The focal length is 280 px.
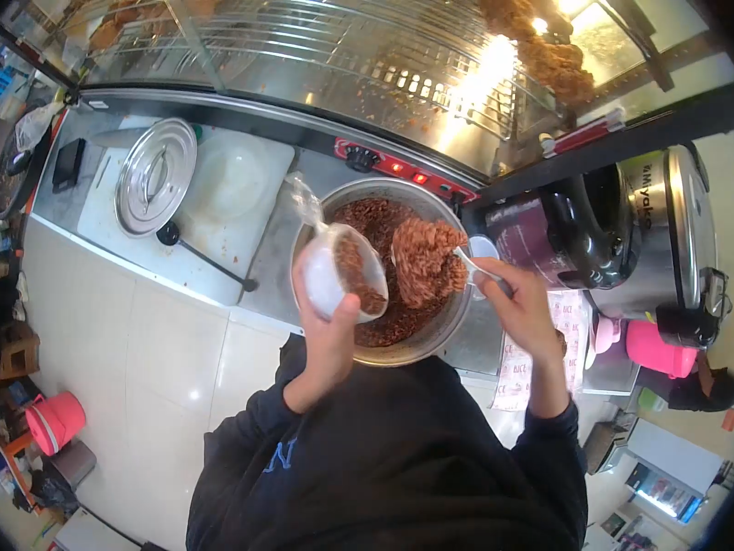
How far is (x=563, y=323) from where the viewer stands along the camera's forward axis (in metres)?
0.53

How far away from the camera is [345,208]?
392 millimetres

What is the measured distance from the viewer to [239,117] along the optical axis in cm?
40.3

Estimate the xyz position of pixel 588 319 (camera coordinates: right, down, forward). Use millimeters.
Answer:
(564, 110, 550)

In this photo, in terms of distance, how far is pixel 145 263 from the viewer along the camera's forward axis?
0.39 meters

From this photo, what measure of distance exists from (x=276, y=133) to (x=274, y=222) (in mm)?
157

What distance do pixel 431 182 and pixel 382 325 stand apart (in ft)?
0.78

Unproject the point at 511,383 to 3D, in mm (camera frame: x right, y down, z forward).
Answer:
(297, 218, 494)

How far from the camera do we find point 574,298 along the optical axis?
53.0 centimetres

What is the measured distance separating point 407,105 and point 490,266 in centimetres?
26.3

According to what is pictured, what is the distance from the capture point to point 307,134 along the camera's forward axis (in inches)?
17.38

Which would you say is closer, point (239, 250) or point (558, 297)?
point (239, 250)

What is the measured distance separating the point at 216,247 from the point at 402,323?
0.32 meters

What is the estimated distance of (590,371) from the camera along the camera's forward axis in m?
0.54

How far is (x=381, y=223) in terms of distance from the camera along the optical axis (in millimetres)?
415

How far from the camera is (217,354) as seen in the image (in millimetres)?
1202

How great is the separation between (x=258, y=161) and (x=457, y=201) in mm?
331

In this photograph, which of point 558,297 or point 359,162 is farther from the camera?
point 558,297

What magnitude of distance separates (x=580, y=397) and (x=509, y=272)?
1.815 ft

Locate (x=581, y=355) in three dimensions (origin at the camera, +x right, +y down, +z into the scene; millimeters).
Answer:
(536, 198, 535)
